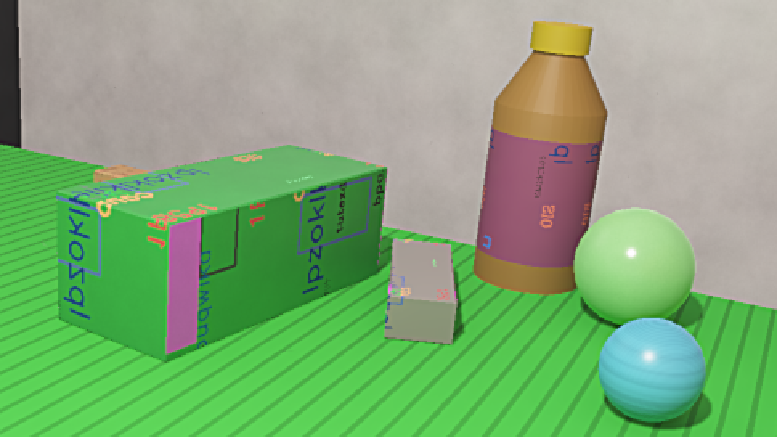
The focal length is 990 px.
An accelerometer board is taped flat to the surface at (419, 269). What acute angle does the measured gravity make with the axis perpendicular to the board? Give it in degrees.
~0 deg
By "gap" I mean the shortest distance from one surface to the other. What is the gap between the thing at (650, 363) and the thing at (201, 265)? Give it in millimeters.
~145 millimeters
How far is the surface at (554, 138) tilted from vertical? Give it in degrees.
~1 deg
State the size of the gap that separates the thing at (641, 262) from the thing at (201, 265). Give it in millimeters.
~99 millimeters
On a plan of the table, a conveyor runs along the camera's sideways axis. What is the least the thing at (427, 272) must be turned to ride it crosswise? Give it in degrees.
~0 deg
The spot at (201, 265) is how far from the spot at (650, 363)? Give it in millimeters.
~178 millimeters
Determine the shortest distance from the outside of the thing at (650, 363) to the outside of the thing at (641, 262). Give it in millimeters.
~57 millimeters
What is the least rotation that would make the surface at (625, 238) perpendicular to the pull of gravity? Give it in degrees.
~48 deg
